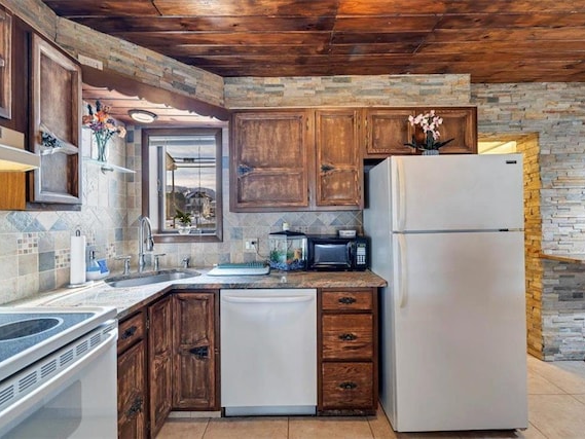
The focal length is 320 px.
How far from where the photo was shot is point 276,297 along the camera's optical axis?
7.09ft

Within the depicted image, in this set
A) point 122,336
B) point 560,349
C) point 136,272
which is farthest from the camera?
point 560,349

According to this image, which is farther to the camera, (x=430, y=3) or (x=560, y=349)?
(x=560, y=349)

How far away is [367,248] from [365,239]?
0.09 metres

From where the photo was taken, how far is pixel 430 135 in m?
2.43

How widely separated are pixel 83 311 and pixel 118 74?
139 cm

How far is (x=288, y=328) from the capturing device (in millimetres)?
2162

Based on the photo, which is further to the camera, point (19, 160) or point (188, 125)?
point (188, 125)

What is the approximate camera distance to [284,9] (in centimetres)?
188

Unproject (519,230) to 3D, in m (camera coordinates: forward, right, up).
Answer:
(1.94, 1.39, -0.07)

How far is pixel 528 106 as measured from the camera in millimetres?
3002

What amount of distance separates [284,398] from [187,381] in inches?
26.2

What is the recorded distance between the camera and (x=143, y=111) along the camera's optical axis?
2.39 meters

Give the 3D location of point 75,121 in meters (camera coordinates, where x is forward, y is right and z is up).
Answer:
(1.62, -1.09, 0.49)

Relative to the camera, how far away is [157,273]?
2.62m

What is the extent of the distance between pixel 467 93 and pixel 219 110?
211 cm

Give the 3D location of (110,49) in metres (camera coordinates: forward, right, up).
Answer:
(2.14, -1.21, 1.13)

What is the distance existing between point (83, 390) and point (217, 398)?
1.17 meters

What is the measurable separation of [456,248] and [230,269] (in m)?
1.58

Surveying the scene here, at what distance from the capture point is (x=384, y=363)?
2.20m

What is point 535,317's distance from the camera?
3.09 m

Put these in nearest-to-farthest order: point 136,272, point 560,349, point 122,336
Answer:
point 122,336 < point 136,272 < point 560,349
